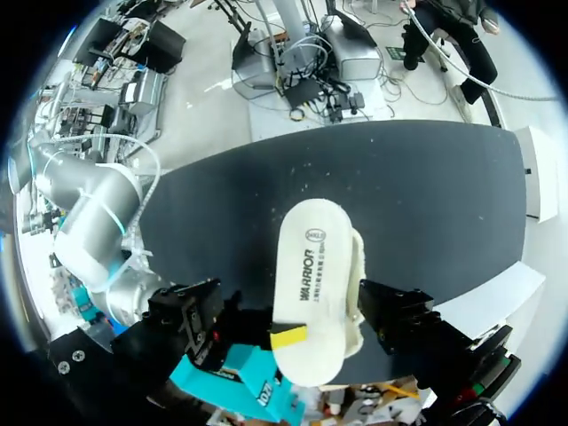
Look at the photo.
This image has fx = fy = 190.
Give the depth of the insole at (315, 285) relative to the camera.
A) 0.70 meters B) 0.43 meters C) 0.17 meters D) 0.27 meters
C) 0.17 meters
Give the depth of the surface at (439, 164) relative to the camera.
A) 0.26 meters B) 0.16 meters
A) 0.26 meters
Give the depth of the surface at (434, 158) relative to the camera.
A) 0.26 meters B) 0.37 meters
A) 0.26 meters
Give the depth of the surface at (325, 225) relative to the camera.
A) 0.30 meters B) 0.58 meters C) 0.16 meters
C) 0.16 meters
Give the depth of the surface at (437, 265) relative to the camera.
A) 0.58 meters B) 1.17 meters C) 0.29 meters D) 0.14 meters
C) 0.29 meters
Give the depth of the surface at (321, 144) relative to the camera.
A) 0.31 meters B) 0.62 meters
A) 0.31 meters
